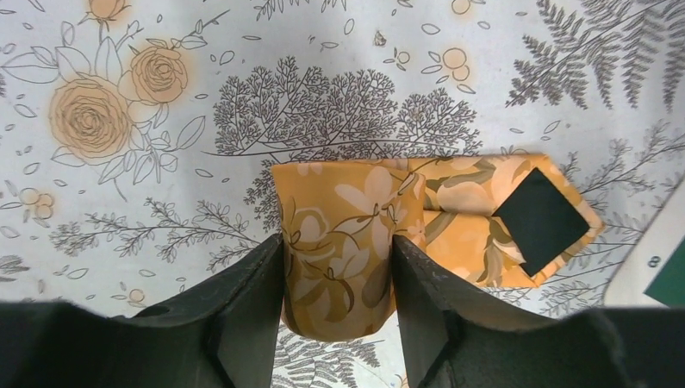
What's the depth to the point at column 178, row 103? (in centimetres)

17.9cm

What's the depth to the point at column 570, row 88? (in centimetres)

18.1cm

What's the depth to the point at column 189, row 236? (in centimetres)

19.1cm

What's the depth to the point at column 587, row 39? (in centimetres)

17.7cm

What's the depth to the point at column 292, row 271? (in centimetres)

12.9cm

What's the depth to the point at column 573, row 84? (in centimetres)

18.1cm

